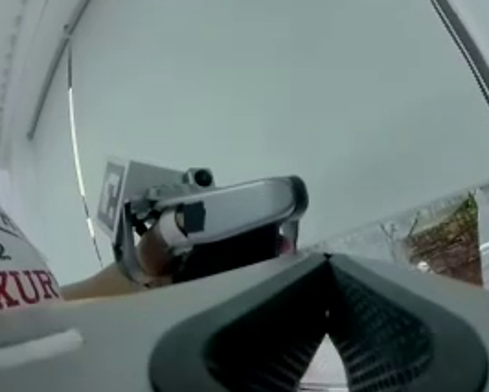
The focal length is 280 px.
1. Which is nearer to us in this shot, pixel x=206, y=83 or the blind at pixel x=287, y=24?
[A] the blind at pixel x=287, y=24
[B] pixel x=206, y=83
[A] the blind at pixel x=287, y=24
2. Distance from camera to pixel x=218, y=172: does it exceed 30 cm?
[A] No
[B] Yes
[B] Yes
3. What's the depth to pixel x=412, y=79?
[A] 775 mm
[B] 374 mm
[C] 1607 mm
[B] 374 mm
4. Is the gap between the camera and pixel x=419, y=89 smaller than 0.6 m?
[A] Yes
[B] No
[A] Yes
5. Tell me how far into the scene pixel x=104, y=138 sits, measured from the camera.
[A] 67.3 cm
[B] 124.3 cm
[B] 124.3 cm
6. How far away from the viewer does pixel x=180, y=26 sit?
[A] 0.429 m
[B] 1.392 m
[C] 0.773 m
[C] 0.773 m
